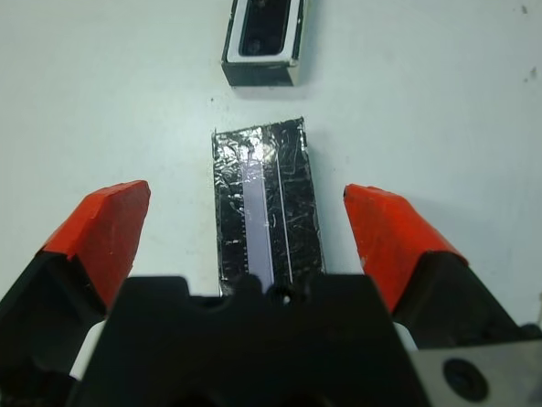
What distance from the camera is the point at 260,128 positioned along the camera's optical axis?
0.157 meters

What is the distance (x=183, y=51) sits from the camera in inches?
8.12

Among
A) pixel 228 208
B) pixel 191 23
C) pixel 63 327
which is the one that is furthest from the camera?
pixel 191 23

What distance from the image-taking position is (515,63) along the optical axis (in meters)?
0.184

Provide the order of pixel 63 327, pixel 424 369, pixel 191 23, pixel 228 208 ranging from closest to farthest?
1. pixel 424 369
2. pixel 63 327
3. pixel 228 208
4. pixel 191 23

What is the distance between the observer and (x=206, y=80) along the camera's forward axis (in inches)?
7.83

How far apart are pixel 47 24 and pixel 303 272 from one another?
0.299 metres

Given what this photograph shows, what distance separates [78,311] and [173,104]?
0.160 metres

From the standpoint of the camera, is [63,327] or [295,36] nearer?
[63,327]

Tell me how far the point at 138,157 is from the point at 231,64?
3.49 inches

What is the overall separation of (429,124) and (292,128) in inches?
3.50

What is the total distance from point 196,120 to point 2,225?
16.0 cm

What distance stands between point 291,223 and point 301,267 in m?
0.023

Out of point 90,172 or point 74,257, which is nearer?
point 74,257

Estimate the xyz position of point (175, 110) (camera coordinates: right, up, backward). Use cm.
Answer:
(-6.9, 6.7, -19.4)

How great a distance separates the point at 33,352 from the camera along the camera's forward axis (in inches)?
2.25

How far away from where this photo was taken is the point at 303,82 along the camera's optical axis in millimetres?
192

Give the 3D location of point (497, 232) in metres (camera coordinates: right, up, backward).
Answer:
(0.124, -0.016, -0.160)

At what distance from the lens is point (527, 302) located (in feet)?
0.490

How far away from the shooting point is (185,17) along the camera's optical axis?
21.4 cm

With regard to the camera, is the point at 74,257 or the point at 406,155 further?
the point at 406,155

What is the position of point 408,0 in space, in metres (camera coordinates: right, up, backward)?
(0.095, 0.141, -0.202)

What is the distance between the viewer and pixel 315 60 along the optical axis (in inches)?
7.70
